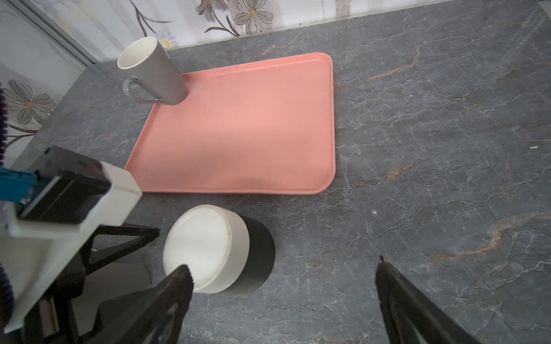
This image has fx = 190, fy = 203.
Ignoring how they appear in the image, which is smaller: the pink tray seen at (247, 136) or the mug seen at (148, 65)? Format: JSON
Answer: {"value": "mug"}
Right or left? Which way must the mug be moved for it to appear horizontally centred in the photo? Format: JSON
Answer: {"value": "right"}
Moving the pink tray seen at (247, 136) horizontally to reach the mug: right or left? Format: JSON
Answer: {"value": "left"}
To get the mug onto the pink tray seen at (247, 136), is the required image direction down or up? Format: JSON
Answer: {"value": "down"}
